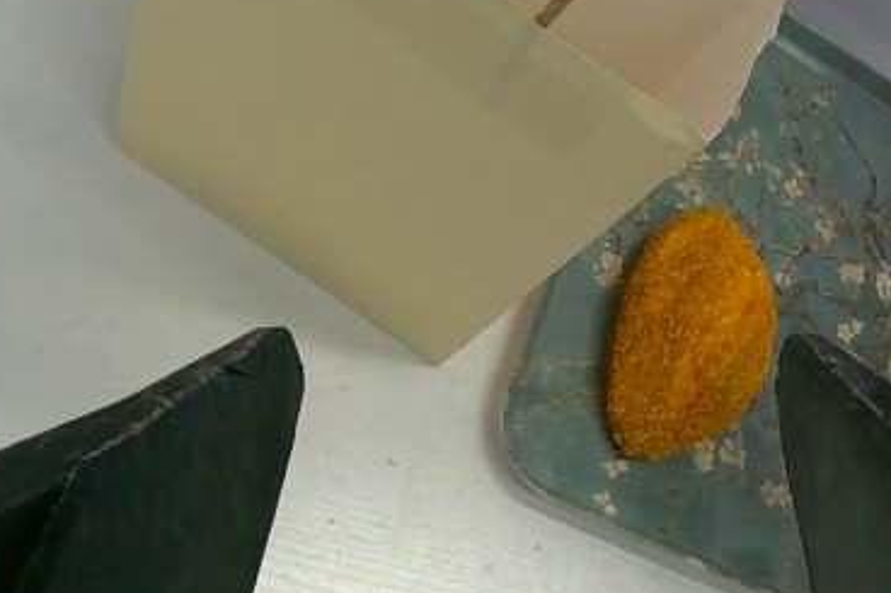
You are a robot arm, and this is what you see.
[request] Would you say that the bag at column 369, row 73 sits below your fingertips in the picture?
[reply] No.
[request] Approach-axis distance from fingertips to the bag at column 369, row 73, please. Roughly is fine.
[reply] 20 centimeters forward.
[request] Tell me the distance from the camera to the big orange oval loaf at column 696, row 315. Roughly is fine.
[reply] About 56 centimeters from the camera.
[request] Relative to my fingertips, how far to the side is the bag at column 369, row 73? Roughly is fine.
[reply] It comes to 7 centimeters left.
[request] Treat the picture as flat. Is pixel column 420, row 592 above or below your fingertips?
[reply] Pixel column 420, row 592 appears below the fingertips in the picture.
